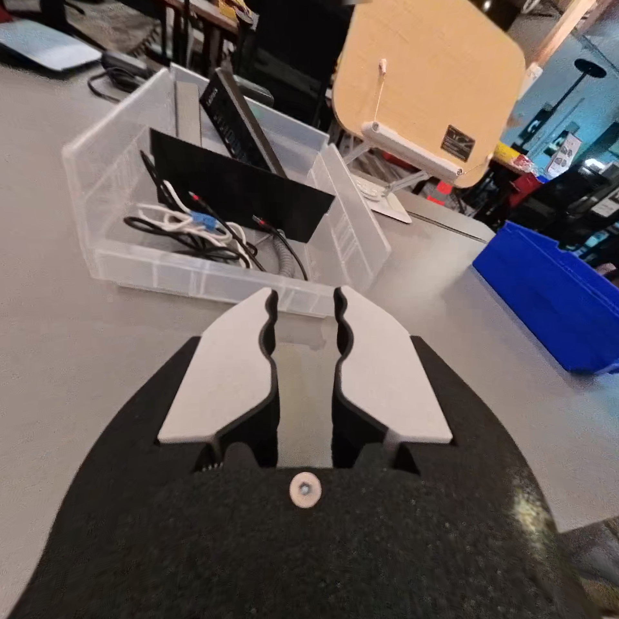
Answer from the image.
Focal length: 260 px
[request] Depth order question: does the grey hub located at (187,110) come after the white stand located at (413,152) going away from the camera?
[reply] No
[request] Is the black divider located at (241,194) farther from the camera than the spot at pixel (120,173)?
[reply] Yes
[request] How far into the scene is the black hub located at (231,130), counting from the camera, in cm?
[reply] 31.7 cm
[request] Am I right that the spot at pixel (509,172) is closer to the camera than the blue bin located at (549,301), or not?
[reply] No
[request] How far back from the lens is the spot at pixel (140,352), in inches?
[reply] 7.3 in
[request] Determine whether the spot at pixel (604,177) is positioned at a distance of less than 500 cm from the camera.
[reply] Yes
